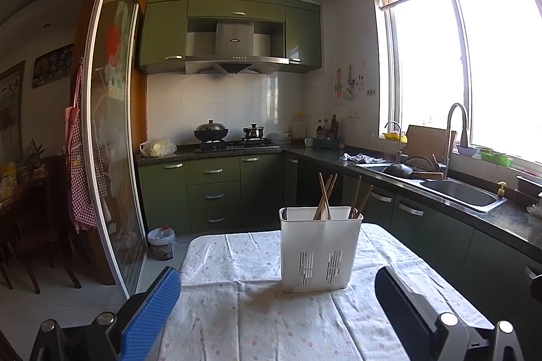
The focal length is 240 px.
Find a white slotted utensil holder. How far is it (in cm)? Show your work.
Pixel: (320, 250)
Opposite edges: (281, 250), (356, 248)
Size in the image = √((356 - 281)² + (250 - 248)²) = 75 px
Physical size ≈ 13.7 cm
Depth = focal length · physical size / size in the image = 240 · 13.7 / 75 = 43.8 cm
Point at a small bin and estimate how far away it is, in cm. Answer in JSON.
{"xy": [161, 243], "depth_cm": 172.0}
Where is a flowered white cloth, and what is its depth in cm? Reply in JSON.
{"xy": [279, 352], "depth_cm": 30.7}
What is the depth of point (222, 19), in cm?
165.7
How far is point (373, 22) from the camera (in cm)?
140.2
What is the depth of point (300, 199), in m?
1.90
